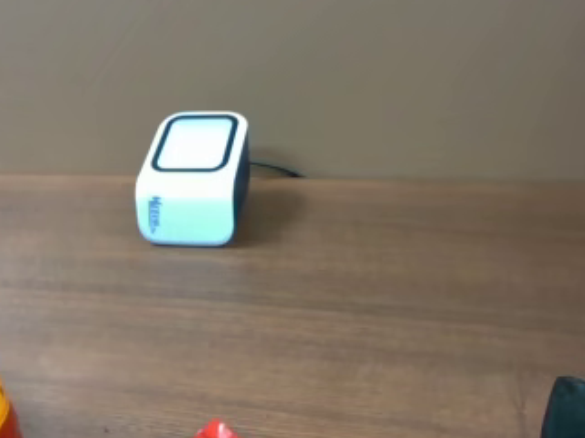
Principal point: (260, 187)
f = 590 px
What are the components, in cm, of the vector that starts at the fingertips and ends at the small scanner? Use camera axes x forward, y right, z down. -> (42.7, -5.7, -5.0)
